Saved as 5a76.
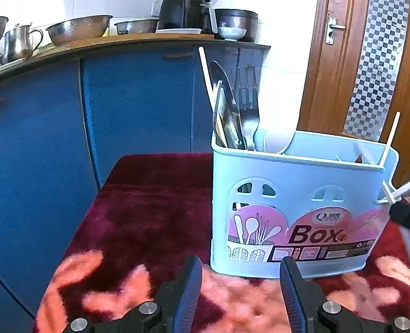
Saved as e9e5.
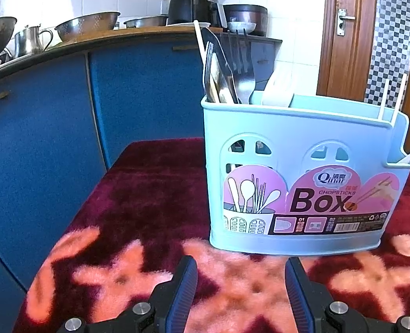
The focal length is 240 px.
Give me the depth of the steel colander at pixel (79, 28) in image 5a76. 21.6 in.
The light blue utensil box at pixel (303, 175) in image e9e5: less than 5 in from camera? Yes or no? No.
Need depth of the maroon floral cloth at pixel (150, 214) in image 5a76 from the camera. 12.6 in.
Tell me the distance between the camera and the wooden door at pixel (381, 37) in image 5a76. 39.1 in.
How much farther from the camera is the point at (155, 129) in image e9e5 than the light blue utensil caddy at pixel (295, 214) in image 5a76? 22.7 in.
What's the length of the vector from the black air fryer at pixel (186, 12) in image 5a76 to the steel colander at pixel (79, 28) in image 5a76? 23.3 in.
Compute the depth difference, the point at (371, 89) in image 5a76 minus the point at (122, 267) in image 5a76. 36.4 in.
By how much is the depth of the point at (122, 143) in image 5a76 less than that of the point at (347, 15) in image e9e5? 14.3 in.
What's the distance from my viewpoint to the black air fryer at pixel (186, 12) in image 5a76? 38.3 in.
